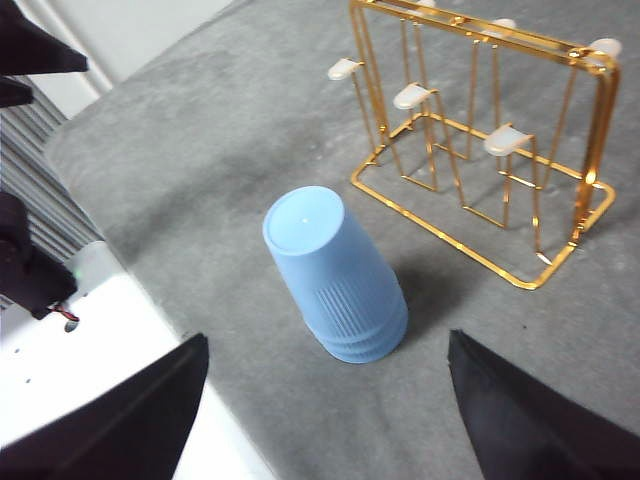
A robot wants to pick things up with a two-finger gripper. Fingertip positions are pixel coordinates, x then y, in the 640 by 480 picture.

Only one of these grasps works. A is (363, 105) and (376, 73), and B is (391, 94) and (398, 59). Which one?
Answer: A

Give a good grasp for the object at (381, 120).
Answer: [[355, 109], [380, 69]]

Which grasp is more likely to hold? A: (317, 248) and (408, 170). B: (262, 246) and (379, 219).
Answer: B

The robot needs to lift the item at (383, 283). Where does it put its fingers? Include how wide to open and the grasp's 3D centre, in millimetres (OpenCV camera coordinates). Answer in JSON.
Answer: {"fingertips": [[270, 284], [378, 224]], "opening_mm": 85, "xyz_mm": [-2, 11, 308]}

